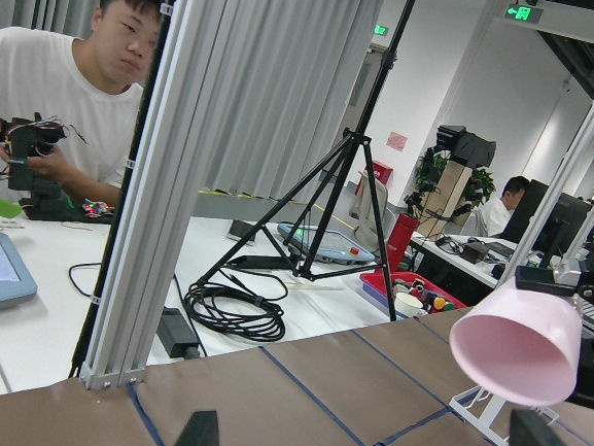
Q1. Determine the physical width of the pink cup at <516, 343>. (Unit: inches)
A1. about 3.5 inches

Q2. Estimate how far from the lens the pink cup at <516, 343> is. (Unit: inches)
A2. about 14.8 inches

